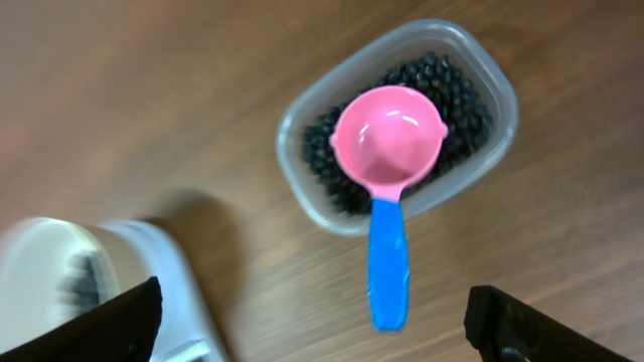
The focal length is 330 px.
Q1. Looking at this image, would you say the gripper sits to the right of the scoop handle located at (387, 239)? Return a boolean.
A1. False

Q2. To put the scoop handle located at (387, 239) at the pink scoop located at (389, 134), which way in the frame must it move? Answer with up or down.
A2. up

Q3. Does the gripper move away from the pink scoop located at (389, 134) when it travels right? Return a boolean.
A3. False

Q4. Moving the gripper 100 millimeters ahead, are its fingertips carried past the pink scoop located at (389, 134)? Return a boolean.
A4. False

